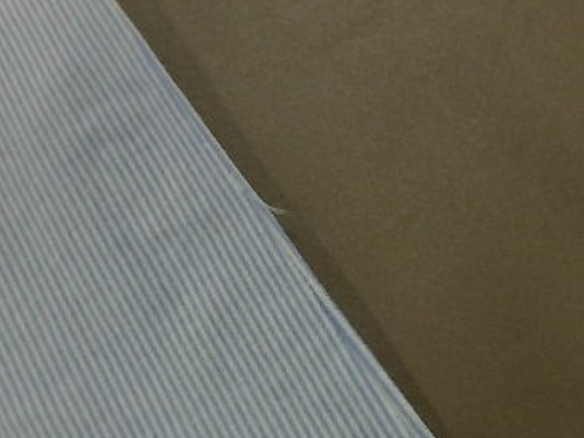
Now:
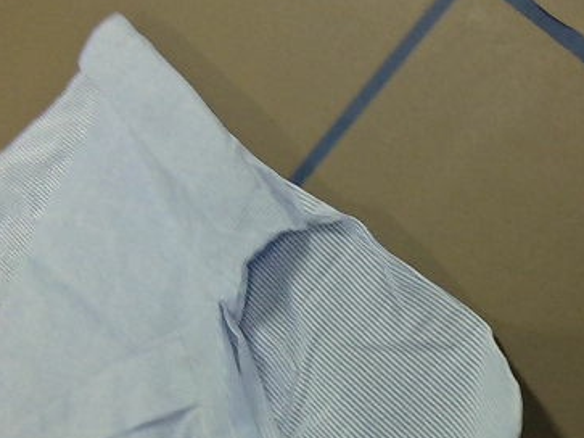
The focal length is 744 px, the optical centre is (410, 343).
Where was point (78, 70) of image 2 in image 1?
out of view
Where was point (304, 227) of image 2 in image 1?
out of view
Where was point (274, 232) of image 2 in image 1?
out of view
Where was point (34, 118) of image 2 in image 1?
out of view
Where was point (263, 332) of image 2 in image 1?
out of view
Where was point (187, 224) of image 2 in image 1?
out of view
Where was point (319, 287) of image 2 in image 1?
out of view
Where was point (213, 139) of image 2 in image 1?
out of view
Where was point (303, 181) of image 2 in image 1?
out of view
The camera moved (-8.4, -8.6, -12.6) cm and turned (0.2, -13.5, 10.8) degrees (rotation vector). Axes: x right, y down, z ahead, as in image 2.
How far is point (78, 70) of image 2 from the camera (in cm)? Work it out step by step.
Match in image 1: out of view, so can't triangulate
Estimated depth ≈ 52.6 cm
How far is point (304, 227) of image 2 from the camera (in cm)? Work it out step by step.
Match in image 1: out of view, so can't triangulate
Estimated depth ≈ 41.6 cm
